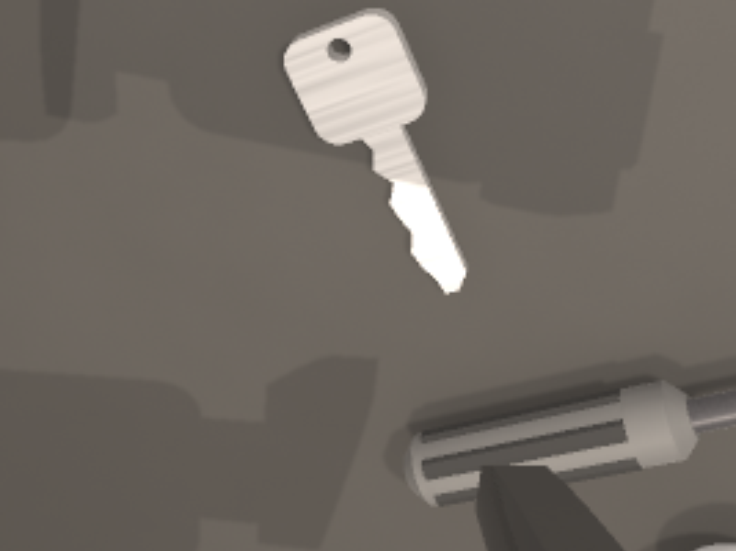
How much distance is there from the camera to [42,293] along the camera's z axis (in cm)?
22.3

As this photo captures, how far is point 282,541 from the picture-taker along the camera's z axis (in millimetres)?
249

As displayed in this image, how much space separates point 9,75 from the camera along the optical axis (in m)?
0.196

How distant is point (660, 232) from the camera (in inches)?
7.56

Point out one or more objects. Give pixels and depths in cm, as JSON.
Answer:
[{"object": "key", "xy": [379, 117], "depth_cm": 18.5}]

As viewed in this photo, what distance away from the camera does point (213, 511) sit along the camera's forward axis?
248 millimetres

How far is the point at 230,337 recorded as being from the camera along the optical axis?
220mm

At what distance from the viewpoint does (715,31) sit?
17.2 centimetres

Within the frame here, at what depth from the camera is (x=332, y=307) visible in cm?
21.2
